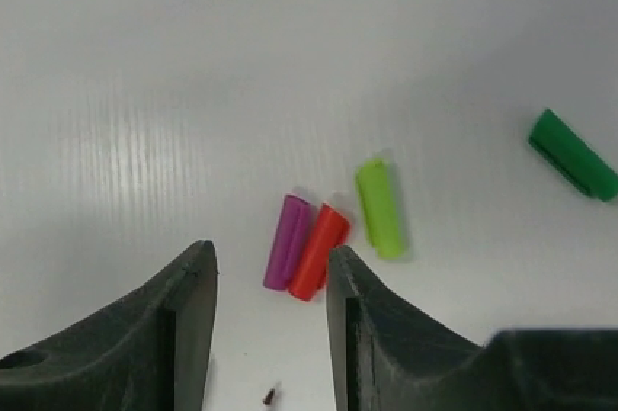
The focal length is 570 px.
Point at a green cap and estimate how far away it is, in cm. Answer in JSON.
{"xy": [551, 138], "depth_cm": 22.2}
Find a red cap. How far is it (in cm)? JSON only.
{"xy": [332, 227], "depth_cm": 24.3}
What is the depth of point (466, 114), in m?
0.241
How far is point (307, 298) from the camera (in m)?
0.244
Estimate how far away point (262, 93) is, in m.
0.267
